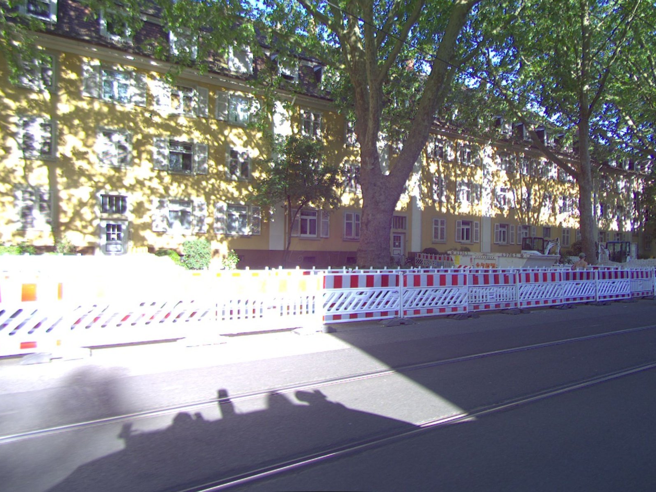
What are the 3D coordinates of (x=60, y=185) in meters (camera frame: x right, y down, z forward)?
(-12.03, -2.59, 18.08)

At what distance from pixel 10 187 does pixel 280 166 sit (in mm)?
11740

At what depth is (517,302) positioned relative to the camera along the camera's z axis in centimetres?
1102

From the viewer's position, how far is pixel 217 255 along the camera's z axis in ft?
71.1

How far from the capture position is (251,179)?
891 inches

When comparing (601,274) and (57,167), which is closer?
(601,274)

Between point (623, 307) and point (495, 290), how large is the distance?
3217 mm

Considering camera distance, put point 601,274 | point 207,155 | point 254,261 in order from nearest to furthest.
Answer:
1. point 601,274
2. point 207,155
3. point 254,261

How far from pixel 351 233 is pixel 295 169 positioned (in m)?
7.09

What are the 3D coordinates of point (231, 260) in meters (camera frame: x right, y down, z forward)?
(-4.79, 0.68, 19.85)

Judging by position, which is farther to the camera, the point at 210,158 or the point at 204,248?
the point at 210,158

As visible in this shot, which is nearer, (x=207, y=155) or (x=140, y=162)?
(x=140, y=162)

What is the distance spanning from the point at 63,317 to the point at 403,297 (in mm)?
7624

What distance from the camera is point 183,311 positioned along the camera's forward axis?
8.07 meters

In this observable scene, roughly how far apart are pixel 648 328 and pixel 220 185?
1890cm

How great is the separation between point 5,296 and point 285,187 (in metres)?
18.7

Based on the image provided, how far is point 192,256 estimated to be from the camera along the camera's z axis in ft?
60.0

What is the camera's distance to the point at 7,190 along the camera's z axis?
17.1 meters

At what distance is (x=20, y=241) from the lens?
51.2ft

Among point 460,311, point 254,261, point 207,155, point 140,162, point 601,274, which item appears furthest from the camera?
point 254,261

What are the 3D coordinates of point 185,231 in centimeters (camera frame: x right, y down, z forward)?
(-735, -75, 2078)

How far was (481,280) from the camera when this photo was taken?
34.1 ft

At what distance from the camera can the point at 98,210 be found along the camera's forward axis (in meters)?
18.8
